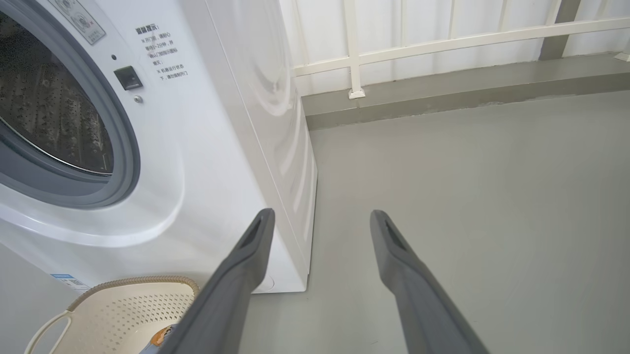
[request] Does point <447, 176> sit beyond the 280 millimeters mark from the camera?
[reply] yes
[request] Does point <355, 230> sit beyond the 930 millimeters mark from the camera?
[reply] no
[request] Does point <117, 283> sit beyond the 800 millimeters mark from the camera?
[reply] no
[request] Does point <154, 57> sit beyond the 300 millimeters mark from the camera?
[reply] no
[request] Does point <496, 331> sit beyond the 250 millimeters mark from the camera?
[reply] yes
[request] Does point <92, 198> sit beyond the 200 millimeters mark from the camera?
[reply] yes
